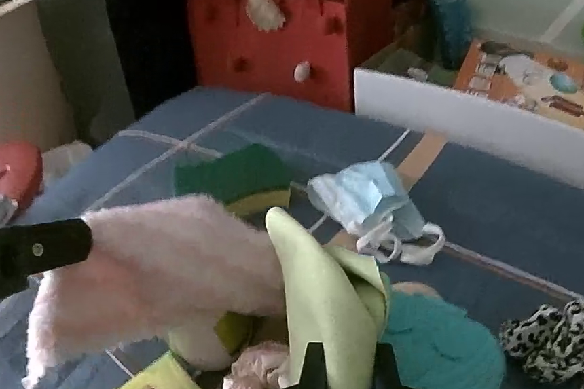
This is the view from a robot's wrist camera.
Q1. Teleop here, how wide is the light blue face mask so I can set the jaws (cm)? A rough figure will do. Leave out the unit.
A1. 5

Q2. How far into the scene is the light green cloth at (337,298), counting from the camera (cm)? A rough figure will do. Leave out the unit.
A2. 12

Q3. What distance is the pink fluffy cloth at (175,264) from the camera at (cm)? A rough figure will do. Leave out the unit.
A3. 18

